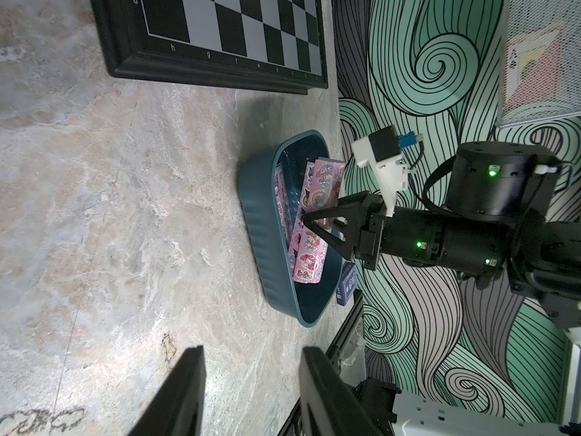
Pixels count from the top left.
Horizontally, the pink sticker sheet @ <318, 201> is offset from the gripper to the right.
The distance separating the storage box @ <258, 233> from the fingertips is 23.5cm.
